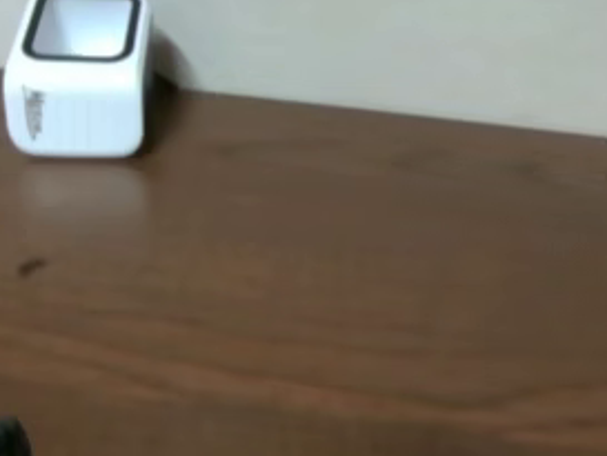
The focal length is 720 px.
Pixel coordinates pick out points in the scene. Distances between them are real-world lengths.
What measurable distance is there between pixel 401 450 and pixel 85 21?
37.3 centimetres

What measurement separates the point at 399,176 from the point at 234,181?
114 millimetres

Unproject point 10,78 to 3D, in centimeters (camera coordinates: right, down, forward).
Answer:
(-18.3, -9.4, 47.5)

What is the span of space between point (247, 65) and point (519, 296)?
30.8 cm

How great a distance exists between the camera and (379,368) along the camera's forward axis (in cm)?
34.6

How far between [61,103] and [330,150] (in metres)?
0.18

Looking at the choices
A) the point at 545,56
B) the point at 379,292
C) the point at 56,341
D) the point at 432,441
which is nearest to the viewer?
the point at 432,441

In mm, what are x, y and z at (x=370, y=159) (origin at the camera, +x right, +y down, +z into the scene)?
(50, -50, 525)

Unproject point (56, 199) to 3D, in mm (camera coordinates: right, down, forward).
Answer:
(-150, -18, 465)

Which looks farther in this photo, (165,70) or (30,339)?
(165,70)

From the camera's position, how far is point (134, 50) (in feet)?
1.62

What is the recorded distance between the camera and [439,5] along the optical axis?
0.54 meters

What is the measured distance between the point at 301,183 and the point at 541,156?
0.631 ft

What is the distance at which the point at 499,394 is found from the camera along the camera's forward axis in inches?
13.12

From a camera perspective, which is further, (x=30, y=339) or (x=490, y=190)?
(x=490, y=190)

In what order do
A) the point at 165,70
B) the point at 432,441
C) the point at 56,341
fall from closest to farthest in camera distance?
the point at 432,441 → the point at 56,341 → the point at 165,70

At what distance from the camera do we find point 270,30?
0.57 metres

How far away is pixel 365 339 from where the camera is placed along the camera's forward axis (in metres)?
0.36

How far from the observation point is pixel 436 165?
1.717 feet

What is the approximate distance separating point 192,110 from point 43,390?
30.0 cm

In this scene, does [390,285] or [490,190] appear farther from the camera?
[490,190]

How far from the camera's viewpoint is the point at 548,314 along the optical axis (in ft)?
1.26

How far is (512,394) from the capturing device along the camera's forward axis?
1.094 ft
